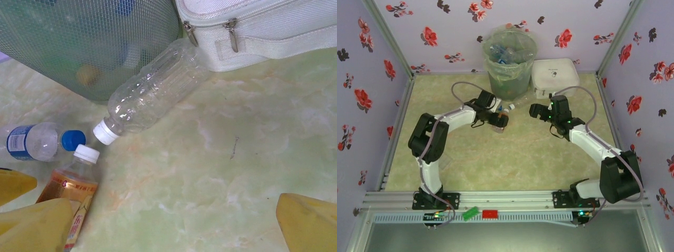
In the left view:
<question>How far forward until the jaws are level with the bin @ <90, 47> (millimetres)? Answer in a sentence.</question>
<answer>The remaining forward travel before the fingers are even with the bin @ <90, 47> is 161mm.</answer>
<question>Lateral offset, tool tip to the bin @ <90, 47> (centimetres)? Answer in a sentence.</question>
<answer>The off-center distance of the bin @ <90, 47> from the gripper centerline is 8.6cm to the left.</answer>
